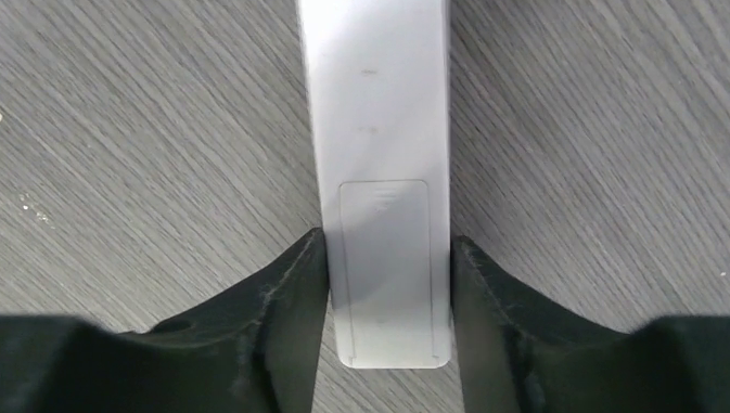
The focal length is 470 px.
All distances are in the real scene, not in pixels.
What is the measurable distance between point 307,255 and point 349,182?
2.2cm

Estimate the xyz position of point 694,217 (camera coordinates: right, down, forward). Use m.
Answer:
(0.103, 0.004, 0.139)

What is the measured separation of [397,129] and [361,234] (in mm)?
31

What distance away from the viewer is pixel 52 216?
167 millimetres

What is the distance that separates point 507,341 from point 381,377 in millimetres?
112

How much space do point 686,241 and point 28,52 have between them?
0.695ft

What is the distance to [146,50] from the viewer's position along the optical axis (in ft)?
0.46

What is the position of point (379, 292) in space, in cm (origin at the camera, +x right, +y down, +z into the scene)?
(0.4, 2.5, 13.7)

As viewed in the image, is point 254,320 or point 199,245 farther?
point 199,245

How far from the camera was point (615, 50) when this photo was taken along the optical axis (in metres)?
0.12

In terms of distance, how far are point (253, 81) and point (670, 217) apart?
135 millimetres

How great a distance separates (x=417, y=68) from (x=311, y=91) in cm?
2.7

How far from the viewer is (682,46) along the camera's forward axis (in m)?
0.12

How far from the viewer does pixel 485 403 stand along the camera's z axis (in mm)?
91

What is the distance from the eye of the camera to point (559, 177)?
0.14 meters

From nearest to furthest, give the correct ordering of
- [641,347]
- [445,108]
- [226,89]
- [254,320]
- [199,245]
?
[641,347] < [254,320] < [445,108] < [226,89] < [199,245]

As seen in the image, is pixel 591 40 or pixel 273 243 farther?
pixel 273 243

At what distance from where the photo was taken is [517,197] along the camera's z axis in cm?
14.4

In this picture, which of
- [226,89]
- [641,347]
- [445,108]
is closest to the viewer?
[641,347]

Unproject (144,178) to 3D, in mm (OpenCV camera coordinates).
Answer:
(-71, -9, 157)

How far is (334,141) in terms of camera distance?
0.12 meters

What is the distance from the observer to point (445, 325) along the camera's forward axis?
13.9 cm
